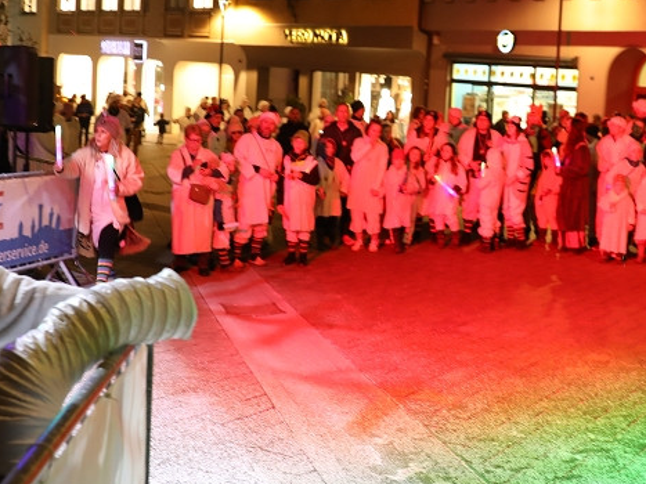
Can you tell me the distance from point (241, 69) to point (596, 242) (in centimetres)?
2370

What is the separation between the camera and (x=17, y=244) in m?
9.62

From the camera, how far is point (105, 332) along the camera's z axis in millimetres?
2652

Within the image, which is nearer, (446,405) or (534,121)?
(446,405)

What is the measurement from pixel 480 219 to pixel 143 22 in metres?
29.3

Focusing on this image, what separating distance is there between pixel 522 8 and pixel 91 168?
15.7 m

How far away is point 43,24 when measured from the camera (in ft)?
161

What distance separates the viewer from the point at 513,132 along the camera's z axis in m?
14.6

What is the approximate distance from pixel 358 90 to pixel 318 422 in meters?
24.6

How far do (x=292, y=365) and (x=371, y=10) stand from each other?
22558mm

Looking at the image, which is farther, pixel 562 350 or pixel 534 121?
pixel 534 121

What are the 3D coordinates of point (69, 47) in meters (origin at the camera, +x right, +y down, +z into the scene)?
(-11.36, -8.93, 47.12)

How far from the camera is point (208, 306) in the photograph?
433 inches

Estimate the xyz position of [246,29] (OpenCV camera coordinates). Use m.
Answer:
(-2.64, -7.53, 35.47)

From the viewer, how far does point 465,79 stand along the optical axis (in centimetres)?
2679

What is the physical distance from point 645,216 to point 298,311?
556cm

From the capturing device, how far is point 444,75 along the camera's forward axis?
27493 mm

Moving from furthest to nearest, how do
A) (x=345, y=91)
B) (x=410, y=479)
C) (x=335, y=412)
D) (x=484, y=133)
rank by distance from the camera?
(x=345, y=91)
(x=484, y=133)
(x=335, y=412)
(x=410, y=479)

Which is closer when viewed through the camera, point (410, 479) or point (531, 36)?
point (410, 479)

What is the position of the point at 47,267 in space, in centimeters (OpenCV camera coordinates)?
(-282, 24, 1100)

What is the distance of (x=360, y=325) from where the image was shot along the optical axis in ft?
32.6

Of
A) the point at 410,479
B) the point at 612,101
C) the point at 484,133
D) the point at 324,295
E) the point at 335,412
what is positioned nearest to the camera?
the point at 410,479

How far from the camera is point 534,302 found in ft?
36.1
